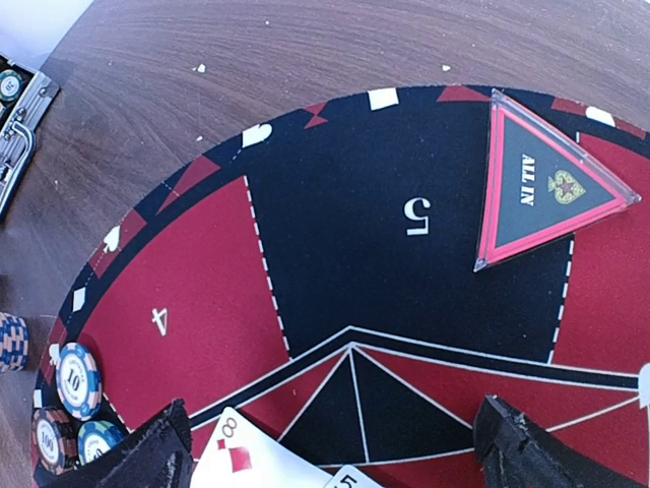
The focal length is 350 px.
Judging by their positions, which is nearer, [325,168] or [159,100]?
[325,168]

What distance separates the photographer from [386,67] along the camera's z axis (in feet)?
0.47

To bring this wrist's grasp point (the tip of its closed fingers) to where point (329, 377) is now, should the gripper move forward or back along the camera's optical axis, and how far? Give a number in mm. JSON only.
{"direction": "forward", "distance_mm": 19}

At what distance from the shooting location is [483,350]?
0.10 m

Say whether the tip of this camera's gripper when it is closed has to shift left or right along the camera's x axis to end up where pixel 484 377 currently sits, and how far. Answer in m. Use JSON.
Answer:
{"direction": "right", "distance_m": 0.048}

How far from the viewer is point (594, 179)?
0.311ft

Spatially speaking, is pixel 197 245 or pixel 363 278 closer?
pixel 363 278

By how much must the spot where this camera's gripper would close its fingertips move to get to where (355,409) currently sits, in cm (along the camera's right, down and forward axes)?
(0.7, 0.1, 1.3)

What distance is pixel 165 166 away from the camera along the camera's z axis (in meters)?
0.16

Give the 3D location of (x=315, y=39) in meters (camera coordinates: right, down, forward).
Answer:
(-0.008, -0.106, 0.160)

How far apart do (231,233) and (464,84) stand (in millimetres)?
115

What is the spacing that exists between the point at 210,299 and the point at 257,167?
58 mm

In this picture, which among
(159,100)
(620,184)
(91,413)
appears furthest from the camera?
(159,100)

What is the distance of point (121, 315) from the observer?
14.3 cm

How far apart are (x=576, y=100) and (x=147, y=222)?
20.5cm

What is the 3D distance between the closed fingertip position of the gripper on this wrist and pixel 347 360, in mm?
24

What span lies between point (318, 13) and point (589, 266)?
0.18 metres

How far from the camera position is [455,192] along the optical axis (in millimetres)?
116

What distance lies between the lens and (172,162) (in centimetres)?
16.2

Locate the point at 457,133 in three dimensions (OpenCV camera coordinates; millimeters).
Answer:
(49, -41, 121)

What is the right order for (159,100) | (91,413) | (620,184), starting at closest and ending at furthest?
(620,184), (91,413), (159,100)

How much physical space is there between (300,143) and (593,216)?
116 mm

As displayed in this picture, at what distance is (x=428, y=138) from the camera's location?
12.4 cm

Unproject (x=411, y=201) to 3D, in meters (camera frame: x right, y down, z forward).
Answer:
(0.029, -0.014, 0.120)

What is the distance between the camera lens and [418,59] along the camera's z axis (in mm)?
139

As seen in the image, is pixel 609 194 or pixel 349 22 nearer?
pixel 609 194
